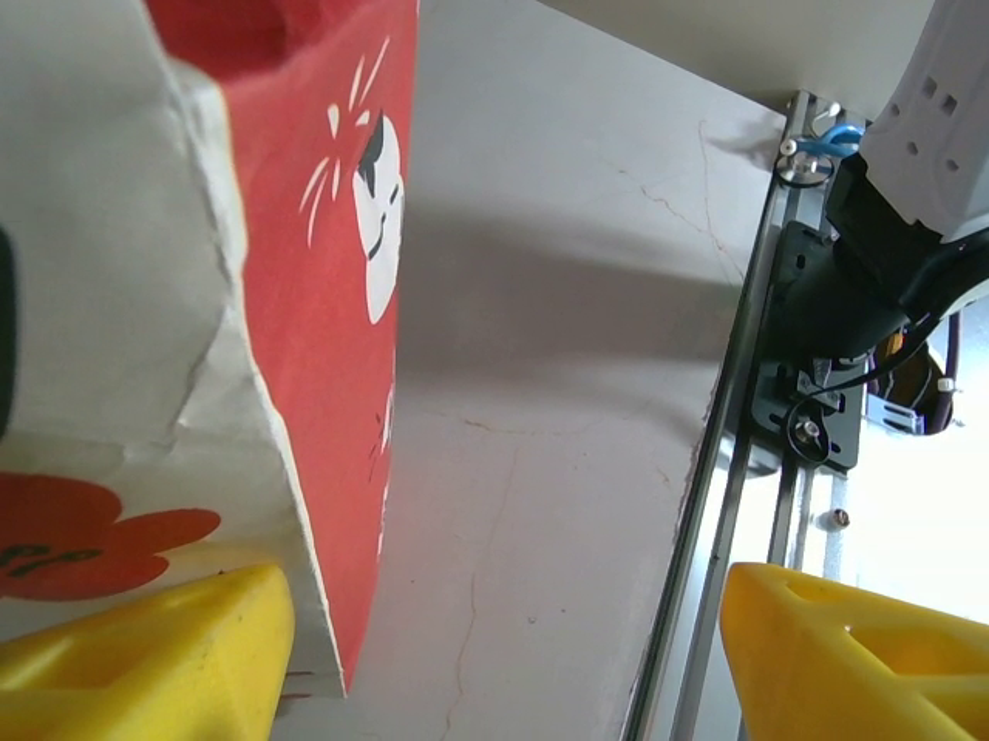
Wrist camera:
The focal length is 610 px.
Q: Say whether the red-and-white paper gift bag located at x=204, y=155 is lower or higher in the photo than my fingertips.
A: higher
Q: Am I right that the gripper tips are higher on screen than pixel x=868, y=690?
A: yes
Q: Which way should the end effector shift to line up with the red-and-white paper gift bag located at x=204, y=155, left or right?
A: left
